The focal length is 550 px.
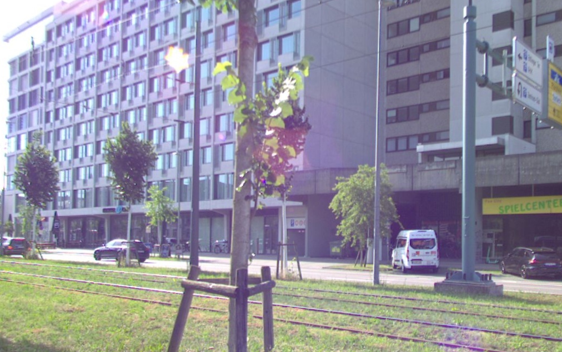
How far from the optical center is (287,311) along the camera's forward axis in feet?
33.9

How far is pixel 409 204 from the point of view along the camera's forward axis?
48098 millimetres

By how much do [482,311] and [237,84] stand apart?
8.60m

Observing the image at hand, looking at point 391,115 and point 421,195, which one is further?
point 391,115

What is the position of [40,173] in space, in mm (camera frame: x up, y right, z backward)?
(98, -13790, -32658)

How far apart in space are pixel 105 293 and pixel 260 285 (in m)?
4.52

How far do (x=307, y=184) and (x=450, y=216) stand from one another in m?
11.6

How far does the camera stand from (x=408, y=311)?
10.3m

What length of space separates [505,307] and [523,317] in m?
2.05

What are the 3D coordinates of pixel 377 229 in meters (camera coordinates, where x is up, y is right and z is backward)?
(-1.58, 2.94, -16.57)

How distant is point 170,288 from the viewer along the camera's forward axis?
14.7 metres

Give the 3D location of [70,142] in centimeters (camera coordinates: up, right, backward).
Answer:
(415, -2767, -7496)

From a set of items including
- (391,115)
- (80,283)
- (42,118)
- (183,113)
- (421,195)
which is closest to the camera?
(80,283)

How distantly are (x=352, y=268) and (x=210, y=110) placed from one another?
84.7 feet

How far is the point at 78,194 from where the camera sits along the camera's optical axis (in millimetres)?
72504

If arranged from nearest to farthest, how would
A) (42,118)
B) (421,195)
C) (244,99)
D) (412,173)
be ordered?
(244,99)
(412,173)
(421,195)
(42,118)

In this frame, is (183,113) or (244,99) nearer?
(244,99)

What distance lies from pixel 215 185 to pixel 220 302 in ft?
140

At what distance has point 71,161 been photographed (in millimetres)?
74266

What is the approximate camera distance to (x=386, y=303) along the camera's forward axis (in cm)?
1175

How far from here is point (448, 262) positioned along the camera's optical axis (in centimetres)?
3789

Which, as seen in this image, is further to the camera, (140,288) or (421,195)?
(421,195)

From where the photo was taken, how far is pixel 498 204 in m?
34.7
